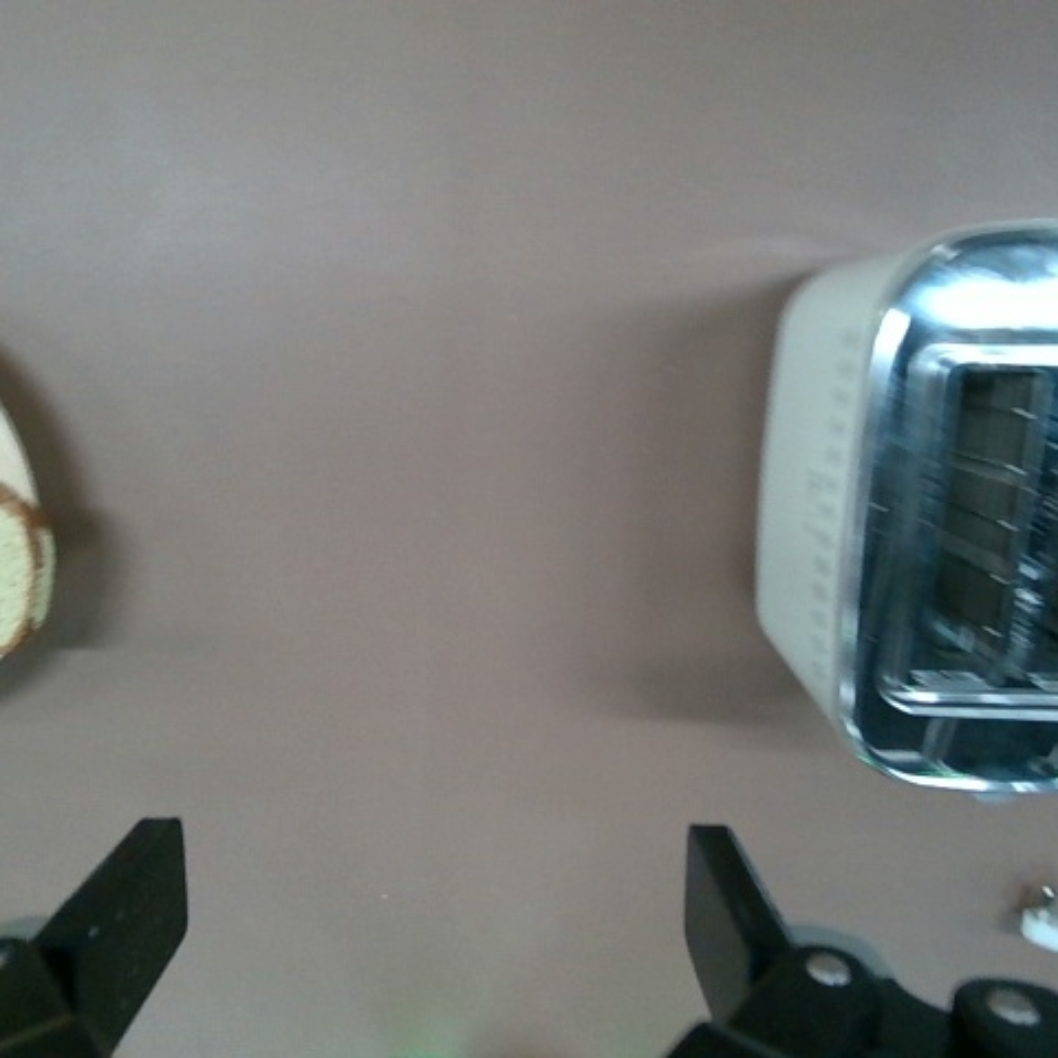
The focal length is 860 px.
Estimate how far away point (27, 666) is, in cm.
60.3
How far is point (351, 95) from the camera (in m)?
0.513
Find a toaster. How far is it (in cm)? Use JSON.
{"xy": [981, 508], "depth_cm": 40.1}
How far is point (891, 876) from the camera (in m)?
0.604
